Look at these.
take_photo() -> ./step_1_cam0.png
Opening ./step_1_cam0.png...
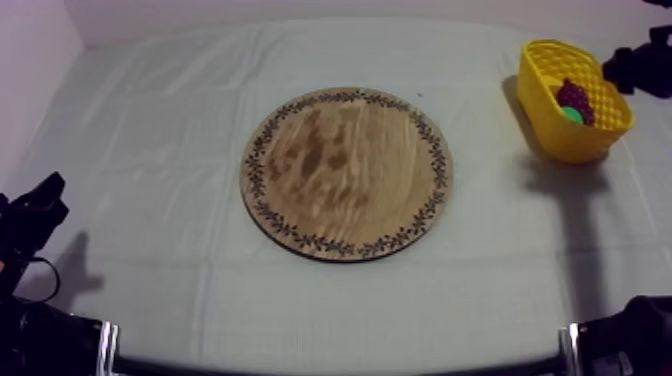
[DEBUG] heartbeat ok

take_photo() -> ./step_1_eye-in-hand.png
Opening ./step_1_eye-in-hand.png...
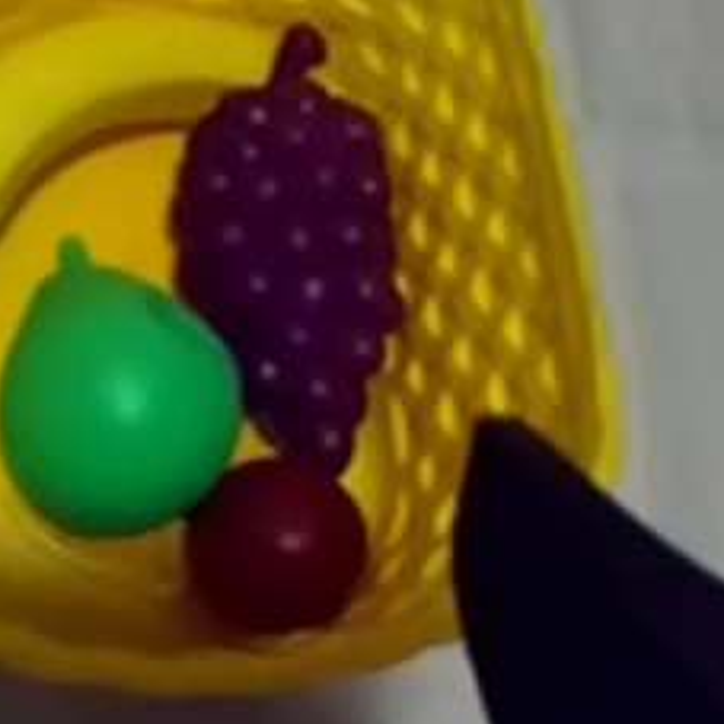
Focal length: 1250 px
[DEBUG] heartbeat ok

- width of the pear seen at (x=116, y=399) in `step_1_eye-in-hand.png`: 61 millimeters
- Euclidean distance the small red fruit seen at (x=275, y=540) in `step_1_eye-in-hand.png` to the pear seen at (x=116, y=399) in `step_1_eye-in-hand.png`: 56 millimeters
